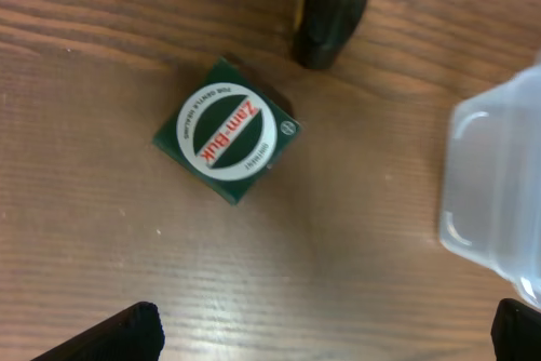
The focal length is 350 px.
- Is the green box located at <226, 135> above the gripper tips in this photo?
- Yes
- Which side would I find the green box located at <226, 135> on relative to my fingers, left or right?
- Left
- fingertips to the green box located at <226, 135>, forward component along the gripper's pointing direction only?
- 12.7 cm
